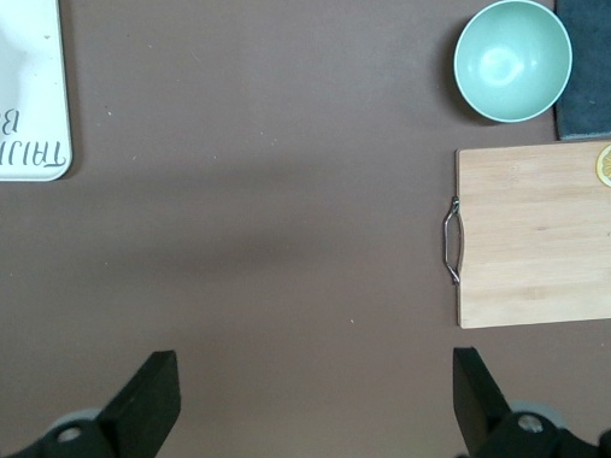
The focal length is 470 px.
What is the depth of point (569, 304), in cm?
60.7
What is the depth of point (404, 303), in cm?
61.0
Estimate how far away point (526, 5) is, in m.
0.509
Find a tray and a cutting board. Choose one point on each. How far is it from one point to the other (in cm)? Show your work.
Tray: at (17, 141), depth ≈ 55.8 cm
Cutting board: at (551, 238), depth ≈ 59.1 cm
Gap across the image ≈ 66.9 cm
Depth gap = 59.1 − 55.8 = 3.3 cm
Total distance = √(gap across the image² + depth gap²) = √(66.9² + 3.3²) = 67.0 cm
